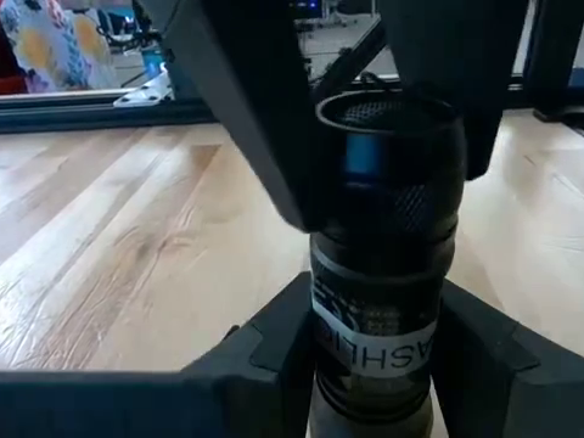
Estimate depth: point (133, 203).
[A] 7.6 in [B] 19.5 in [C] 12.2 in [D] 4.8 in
C

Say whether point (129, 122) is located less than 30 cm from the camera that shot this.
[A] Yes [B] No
B

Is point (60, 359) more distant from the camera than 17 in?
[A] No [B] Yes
A

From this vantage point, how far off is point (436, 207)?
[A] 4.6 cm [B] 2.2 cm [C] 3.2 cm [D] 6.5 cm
D

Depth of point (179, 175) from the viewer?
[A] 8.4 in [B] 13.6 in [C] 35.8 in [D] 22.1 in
B

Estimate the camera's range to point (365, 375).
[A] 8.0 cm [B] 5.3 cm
A

